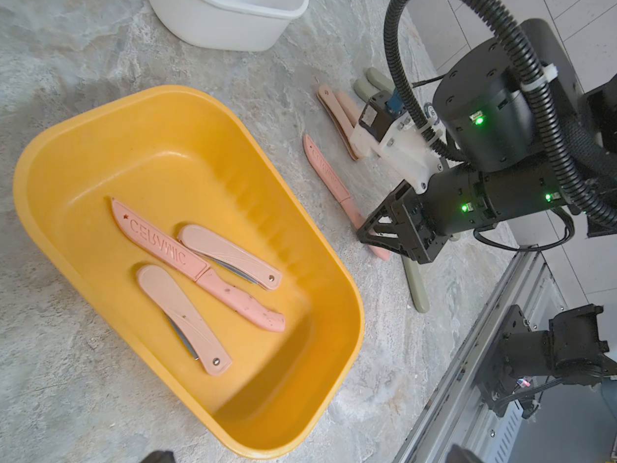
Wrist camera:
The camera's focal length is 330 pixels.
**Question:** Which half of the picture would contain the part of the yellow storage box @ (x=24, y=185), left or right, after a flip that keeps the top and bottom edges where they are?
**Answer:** Right.

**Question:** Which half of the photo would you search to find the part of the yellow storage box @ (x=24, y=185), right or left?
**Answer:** Left.

